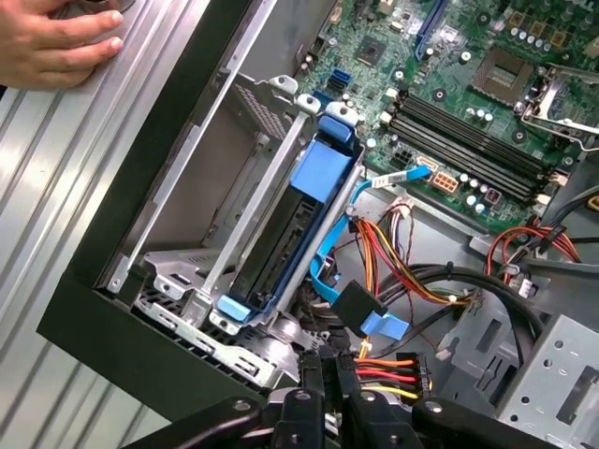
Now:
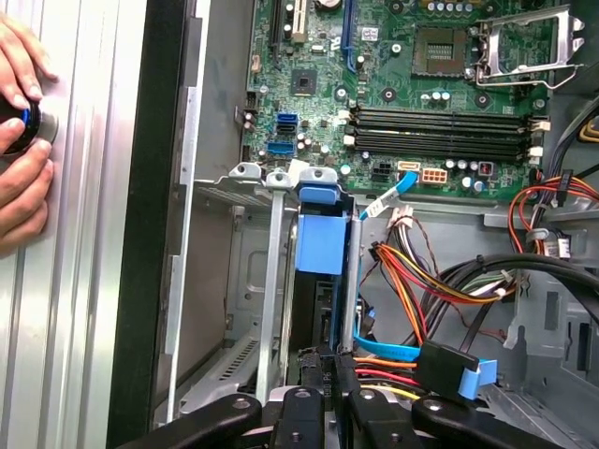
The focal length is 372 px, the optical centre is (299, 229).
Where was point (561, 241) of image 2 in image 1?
[525, 282]
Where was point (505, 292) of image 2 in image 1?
[457, 300]
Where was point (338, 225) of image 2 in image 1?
[339, 161]
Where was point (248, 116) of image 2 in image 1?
[308, 59]
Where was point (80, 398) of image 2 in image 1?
[58, 240]
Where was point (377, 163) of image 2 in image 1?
[401, 149]
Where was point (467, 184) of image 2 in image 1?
[470, 202]
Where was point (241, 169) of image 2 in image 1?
[282, 81]
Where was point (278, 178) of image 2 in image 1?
[308, 101]
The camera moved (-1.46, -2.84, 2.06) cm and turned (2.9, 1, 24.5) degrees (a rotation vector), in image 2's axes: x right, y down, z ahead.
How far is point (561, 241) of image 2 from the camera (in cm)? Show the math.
Same point in image 1: (525, 282)
Lens distortion: small
With the camera's turn undone = (525, 282) rotated by (-2.9, -1, -24.5) degrees = (522, 203)
Disparity in x = 522 − 561 = -39 px
Pixels from centre = 522 − 299 = 223 px
Depth = (focal length × move right − pixels from centre × move ahead) / disparity = (372 × (-1.46) − 223 × 2.06) / (-39) = (-543.12 − 459.38) / (-39) = -1002.5 / (-39) = 25.7 cm
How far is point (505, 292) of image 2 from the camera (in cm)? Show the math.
Same point in image 1: (457, 300)
Lens distortion: small
With the camera's turn undone = (457, 300) rotated by (-2.9, -1, -24.5) degrees = (470, 248)
Disparity in y = 248 − 292 = -44 px
Pixels from centre = 248 − 229 = 19 px
Depth = (focal length × move down − pixels from centre × move ahead) / disparity = (372 × (-2.84) − 19 × 2.06) / (-44) = (-1056.48 − 39.14) / (-44) = -1095.62 / (-44) = 24.9 cm
